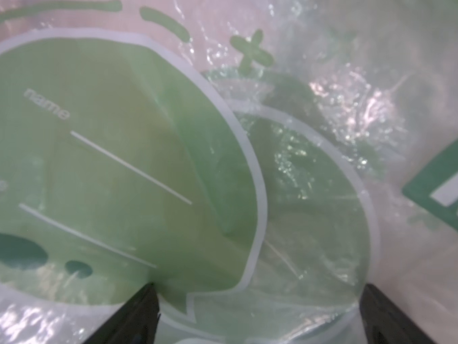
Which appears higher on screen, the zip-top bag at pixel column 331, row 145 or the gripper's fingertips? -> the zip-top bag at pixel column 331, row 145
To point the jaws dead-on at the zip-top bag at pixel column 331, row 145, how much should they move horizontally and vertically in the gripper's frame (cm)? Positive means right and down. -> (2.7, -5.6)
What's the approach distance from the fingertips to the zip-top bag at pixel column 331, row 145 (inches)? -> 0.9
